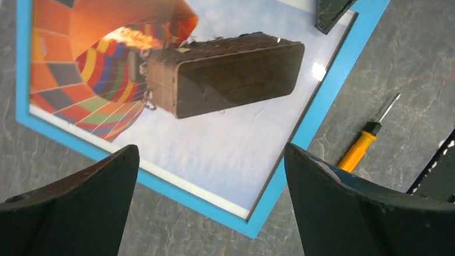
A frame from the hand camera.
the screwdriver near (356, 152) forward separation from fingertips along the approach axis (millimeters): 92
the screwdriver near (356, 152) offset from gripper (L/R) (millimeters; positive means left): -192
